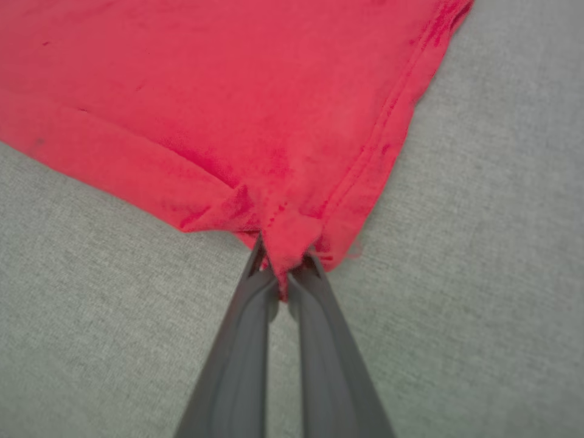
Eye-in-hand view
Between point (x=66, y=123) and point (x=448, y=306), the greater distance from the camera belongs to point (x=66, y=123).
Between point (x=44, y=278) and point (x=572, y=326), the greater distance from the camera belongs to point (x=44, y=278).
The scene depth at point (x=135, y=345) is 5.5 inches.
As the crow flies, point (x=135, y=345) to point (x=20, y=382) is 2.7 inches.
The scene depth at point (x=20, y=382) is 5.6 inches.
